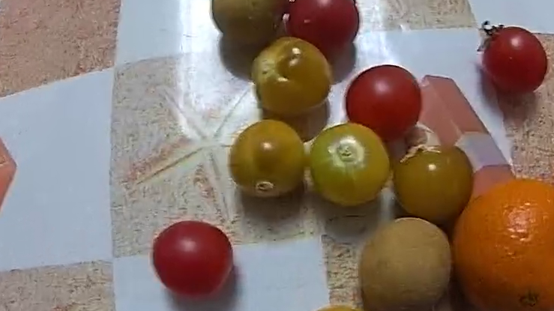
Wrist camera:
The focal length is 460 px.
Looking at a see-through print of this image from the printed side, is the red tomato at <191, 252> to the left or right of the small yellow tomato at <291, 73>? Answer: left
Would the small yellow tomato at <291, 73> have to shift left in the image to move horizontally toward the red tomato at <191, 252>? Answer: yes
